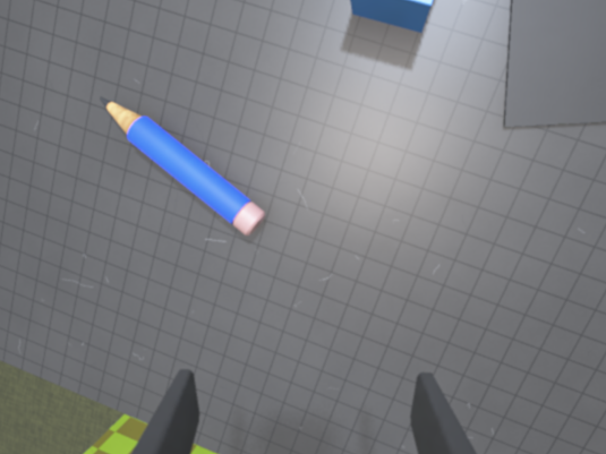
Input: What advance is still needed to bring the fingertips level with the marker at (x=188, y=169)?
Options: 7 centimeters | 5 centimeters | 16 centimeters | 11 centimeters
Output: 11 centimeters
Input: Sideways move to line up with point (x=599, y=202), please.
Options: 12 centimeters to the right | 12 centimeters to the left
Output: 12 centimeters to the right
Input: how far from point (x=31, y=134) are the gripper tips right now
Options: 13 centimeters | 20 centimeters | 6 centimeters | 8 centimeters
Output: 20 centimeters
